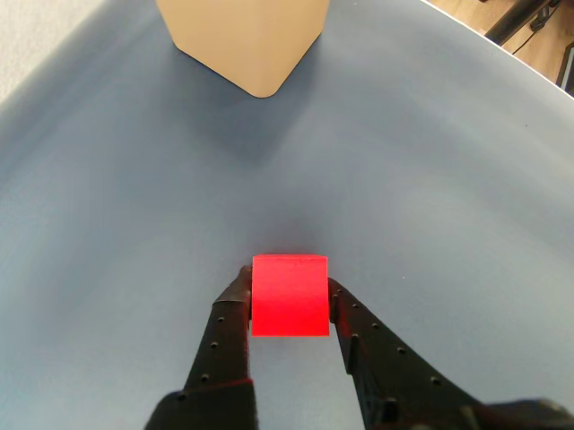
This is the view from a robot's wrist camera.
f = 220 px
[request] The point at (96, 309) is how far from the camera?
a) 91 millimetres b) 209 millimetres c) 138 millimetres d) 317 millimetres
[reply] c)
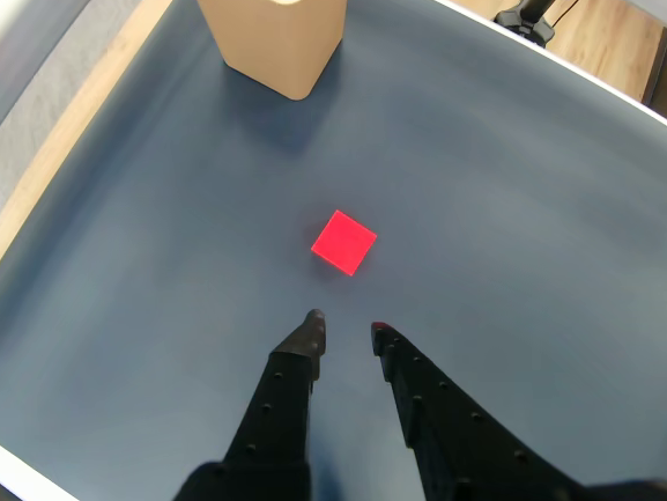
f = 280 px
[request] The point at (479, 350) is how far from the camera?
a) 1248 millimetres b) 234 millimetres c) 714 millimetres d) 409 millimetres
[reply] b)
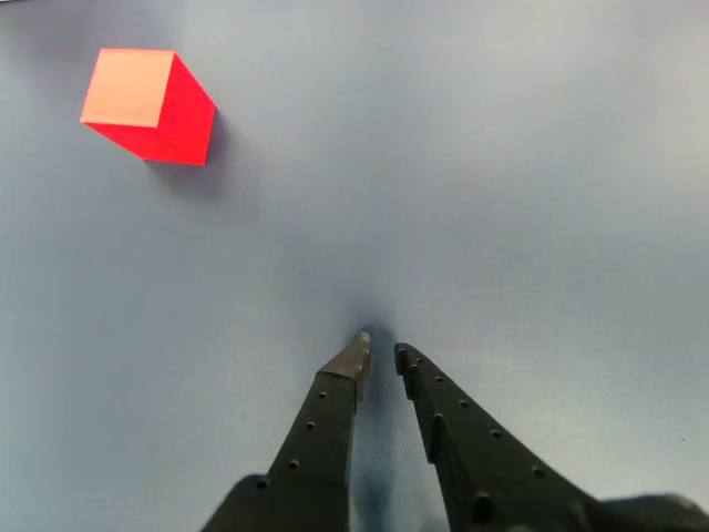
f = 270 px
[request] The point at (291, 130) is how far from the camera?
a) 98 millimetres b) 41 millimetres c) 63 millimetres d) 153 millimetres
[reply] d)
